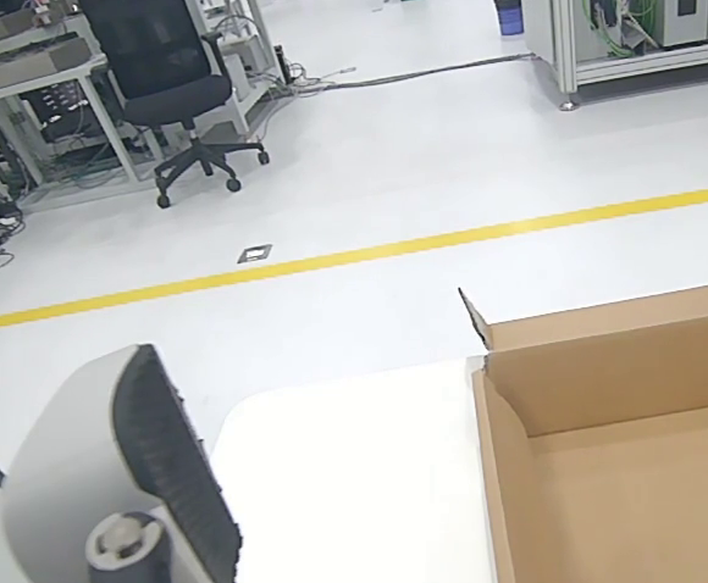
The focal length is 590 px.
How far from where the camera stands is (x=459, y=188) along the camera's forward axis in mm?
2551

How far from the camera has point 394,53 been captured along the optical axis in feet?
15.08

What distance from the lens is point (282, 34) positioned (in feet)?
18.83

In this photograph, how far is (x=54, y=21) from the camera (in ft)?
13.42

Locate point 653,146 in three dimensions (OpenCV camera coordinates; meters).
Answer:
(1.267, -0.629, 2.398)

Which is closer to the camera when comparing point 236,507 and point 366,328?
point 236,507

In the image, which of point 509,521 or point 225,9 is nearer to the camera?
point 509,521

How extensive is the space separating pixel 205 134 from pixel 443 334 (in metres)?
2.42

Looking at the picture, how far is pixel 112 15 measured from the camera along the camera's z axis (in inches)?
124.80

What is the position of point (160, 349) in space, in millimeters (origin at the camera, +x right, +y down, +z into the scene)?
(-657, 203, 2117)

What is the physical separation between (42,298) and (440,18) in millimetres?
3827

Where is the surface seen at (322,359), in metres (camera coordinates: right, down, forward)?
(-0.094, 0.208, 1.817)

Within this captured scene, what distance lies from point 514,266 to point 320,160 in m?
1.61

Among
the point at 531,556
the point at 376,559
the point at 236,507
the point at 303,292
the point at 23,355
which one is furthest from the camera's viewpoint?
the point at 23,355

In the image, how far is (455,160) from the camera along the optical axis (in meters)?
2.79

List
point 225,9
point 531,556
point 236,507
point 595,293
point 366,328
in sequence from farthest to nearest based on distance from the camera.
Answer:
point 225,9 > point 366,328 > point 595,293 > point 236,507 > point 531,556

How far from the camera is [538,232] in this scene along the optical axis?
207.8cm

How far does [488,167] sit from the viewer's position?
263.7cm

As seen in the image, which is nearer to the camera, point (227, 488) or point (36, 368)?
point (227, 488)

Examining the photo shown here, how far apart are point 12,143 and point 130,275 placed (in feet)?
6.35

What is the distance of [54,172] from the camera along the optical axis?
14.070 feet

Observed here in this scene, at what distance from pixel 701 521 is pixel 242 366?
170.4 centimetres

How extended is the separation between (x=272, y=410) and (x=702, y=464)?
0.33m
